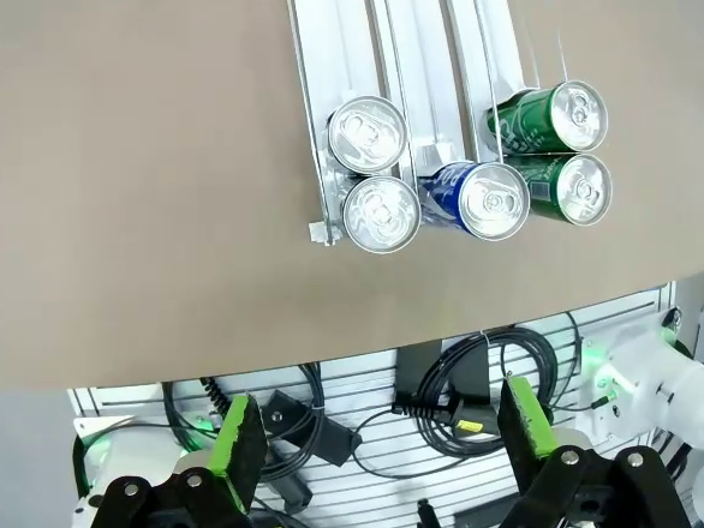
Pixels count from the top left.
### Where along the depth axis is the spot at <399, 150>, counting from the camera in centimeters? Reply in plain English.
The depth is 27 centimetres.

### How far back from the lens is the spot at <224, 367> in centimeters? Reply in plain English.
Estimated at 43 centimetres.

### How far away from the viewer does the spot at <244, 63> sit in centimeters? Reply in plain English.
Maybe 36 centimetres.

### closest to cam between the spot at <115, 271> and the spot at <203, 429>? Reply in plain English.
The spot at <115, 271> is closer.

